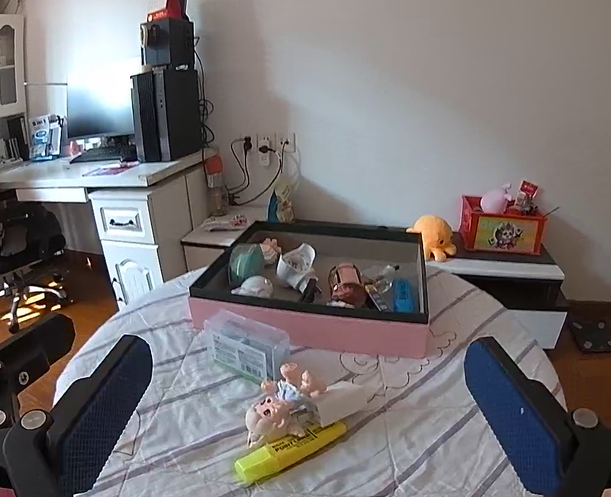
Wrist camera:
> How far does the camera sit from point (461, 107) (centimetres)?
137.0 centimetres
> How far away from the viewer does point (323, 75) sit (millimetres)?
1448 millimetres
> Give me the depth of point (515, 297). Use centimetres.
124.9 centimetres
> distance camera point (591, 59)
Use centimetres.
112.2 centimetres
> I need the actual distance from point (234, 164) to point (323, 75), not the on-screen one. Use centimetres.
56.9 centimetres
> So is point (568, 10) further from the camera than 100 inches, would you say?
no
